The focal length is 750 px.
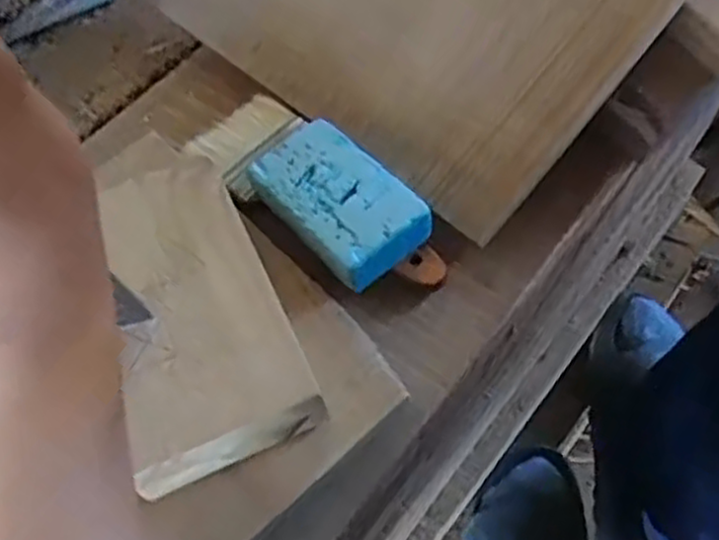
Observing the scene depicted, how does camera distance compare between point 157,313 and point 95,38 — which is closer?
point 157,313

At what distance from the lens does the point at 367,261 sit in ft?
1.317

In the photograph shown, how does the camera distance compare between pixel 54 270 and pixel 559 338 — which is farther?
pixel 559 338

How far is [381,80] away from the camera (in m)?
0.474

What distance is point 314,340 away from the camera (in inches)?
15.68

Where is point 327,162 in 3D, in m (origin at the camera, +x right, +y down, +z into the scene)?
(-0.019, -0.063, 0.441)

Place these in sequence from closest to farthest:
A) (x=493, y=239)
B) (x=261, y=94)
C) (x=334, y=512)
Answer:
(x=334, y=512) → (x=493, y=239) → (x=261, y=94)

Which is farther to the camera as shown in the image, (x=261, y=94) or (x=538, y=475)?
(x=538, y=475)

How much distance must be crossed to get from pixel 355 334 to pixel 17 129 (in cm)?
24.3

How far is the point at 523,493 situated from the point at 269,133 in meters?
0.396

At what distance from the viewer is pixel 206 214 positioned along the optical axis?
409mm

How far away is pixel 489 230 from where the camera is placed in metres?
0.433

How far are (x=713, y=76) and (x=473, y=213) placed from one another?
172 millimetres

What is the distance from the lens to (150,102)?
0.543 metres

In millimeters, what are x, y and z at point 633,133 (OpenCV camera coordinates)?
(166, -83, 457)

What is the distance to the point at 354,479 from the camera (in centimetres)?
38.0

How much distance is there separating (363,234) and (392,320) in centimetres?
5.1

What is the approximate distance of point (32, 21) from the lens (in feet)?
1.842

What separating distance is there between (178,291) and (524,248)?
7.83 inches

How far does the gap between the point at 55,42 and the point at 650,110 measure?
446 millimetres

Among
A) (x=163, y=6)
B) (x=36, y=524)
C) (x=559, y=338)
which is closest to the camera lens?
(x=36, y=524)

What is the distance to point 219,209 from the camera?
41.3 centimetres

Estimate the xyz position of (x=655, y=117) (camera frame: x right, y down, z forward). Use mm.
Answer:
(179, -92, 456)
